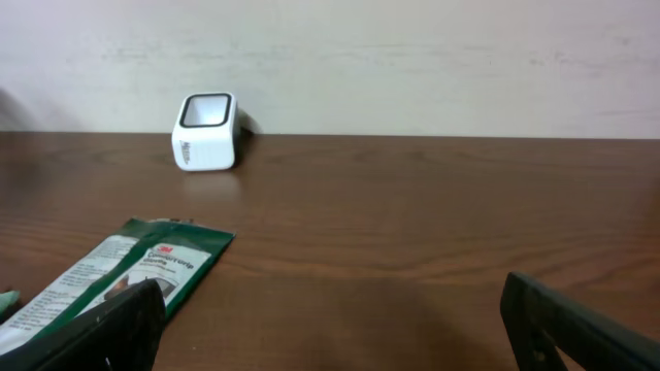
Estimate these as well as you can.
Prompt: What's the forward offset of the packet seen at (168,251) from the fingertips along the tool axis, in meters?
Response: 0.20 meters

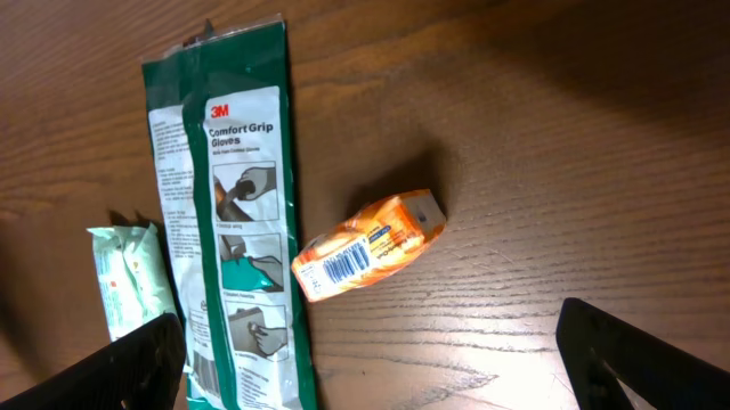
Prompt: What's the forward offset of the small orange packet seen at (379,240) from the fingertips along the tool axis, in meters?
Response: 0.08 meters

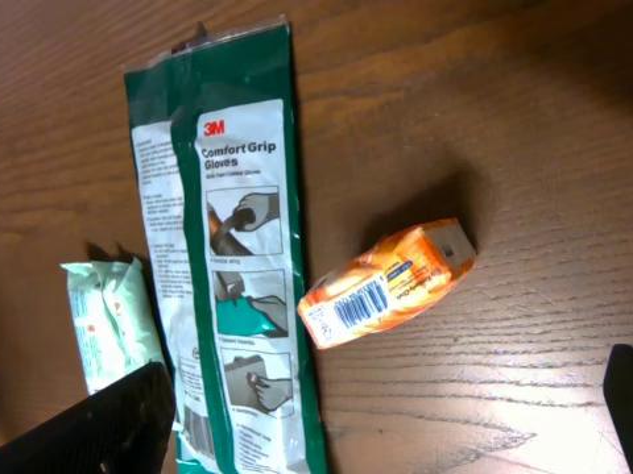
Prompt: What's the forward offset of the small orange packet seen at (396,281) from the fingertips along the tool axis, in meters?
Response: 0.08 meters

